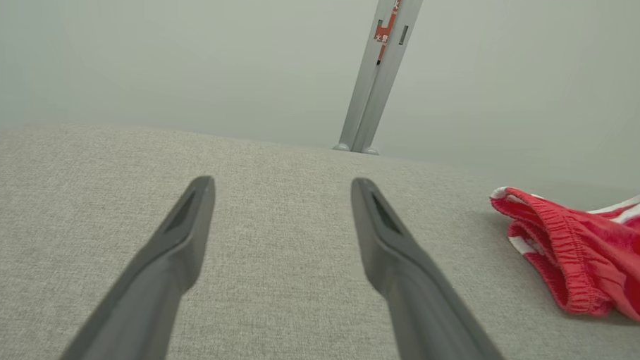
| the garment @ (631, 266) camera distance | 0.264 m |
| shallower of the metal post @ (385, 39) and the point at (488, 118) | The metal post @ (385, 39) |
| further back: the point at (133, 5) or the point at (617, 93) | The point at (617, 93) |
